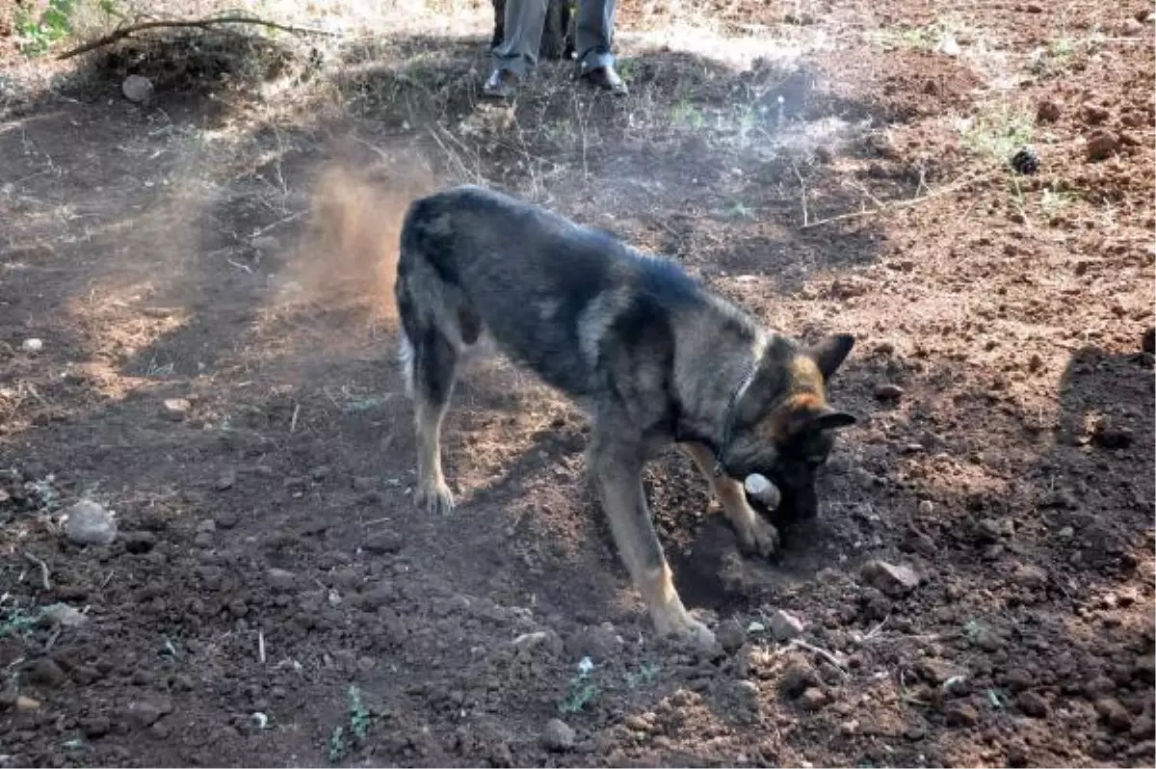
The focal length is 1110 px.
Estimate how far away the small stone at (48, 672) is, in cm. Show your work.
Edges: (27, 674), (65, 674)
True span: about 13.1 cm
Apparent span = 65 - 27 = 38 px
Depth = focal length * true span / apparent span = 1110 * 13.1 / 38 = 382.7 cm
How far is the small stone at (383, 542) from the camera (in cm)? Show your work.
Edges: (360, 545), (401, 541)
True span: about 17.7 cm
Apparent span = sqrt((401 - 360)^2 + (545 - 541)^2) = 41 px
Depth = focal length * true span / apparent span = 1110 * 17.7 / 41 = 479.2 cm
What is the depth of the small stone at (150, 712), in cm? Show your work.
Edges: (123, 713), (171, 710)
True span: about 15.9 cm
Apparent span = sqrt((171 - 123)^2 + (713 - 710)^2) = 48 px
Depth = focal length * true span / apparent span = 1110 * 15.9 / 48 = 367.7 cm
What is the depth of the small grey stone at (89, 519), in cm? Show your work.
Edges: (62, 524), (117, 524)
True span: about 22.7 cm
Apparent span = 117 - 62 = 55 px
Depth = focal length * true span / apparent span = 1110 * 22.7 / 55 = 458.1 cm
